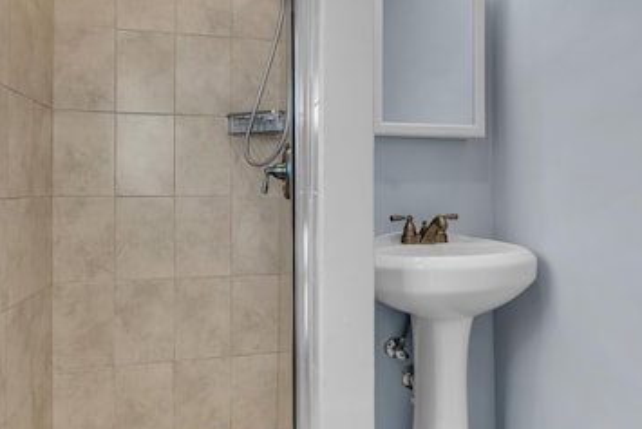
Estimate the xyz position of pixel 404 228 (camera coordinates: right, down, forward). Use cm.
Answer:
(25, 4, 162)

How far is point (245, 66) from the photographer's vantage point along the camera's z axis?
1.81 meters

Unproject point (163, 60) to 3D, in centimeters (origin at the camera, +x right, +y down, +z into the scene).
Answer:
(-51, -51, 186)

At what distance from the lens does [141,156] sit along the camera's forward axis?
1.87 meters

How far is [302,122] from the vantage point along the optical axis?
1.31 m

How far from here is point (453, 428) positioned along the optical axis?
4.86ft

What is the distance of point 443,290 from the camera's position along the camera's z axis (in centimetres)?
128

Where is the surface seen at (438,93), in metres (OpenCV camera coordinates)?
(0.37, -0.38, 1.68)

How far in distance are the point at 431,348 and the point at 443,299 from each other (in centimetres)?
25

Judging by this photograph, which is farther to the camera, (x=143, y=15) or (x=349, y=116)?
(x=143, y=15)

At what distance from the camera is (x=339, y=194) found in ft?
3.98

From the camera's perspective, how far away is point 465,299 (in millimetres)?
1313

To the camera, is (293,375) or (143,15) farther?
(143,15)

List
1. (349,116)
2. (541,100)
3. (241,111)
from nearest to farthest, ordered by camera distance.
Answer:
(349,116)
(541,100)
(241,111)

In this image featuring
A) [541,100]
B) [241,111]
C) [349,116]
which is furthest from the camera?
[241,111]

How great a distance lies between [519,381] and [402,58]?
104 centimetres

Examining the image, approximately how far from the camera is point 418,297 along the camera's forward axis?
1309mm

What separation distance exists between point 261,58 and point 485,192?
2.74 ft

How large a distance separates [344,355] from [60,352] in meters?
1.08

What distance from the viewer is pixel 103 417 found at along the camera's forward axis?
1900 mm

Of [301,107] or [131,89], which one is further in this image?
[131,89]

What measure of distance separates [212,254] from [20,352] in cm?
61

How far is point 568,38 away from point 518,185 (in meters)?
0.45
